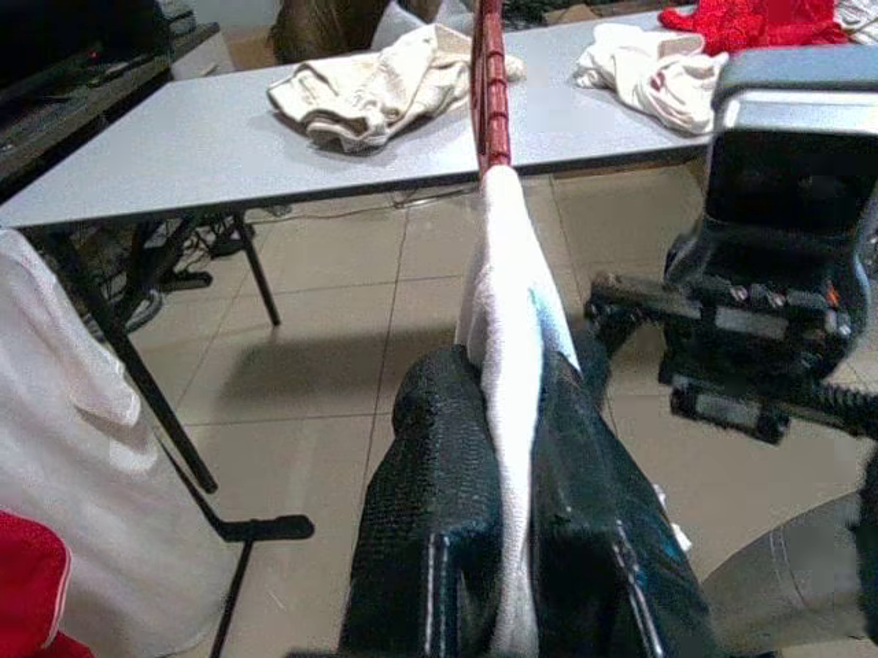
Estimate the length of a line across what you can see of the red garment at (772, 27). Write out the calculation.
Actual size ≈ 31.0 cm
Endpoints: (668, 27), (840, 27)
Size in the image = 840 - 668 = 172 px
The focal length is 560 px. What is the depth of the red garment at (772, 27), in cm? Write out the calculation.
Distance from the camera = focal length * actual size / size in the image = 560 * 31.0 / 172 = 100.9 cm
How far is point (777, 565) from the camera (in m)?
0.463
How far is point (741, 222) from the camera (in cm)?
17.1
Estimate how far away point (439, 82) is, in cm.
86.1
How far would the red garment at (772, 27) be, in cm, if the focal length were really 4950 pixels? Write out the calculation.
Distance from the camera = focal length * actual size / size in the image = 4950 * 31.0 / 172 = 892.2 cm
